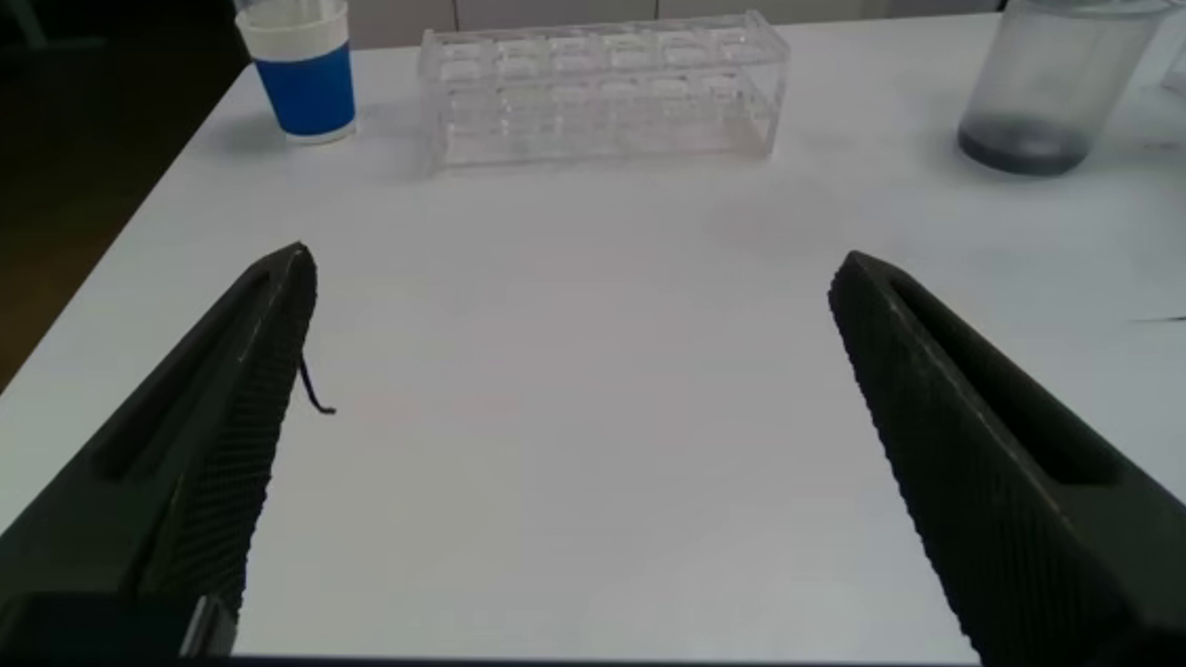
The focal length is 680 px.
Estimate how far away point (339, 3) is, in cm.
49.8
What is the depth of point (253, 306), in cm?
9.6
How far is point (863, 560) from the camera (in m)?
0.250
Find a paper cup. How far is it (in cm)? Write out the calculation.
Pixel: (295, 26)
Endpoints: (259, 72), (347, 64)
Size in pixels = sqrt((347 - 259)^2 + (72 - 64)^2) = 88 px
True size: about 6.3 cm
Depth = focal length * true size / size in pixels = 680 * 6.3 / 88 = 48.7 cm
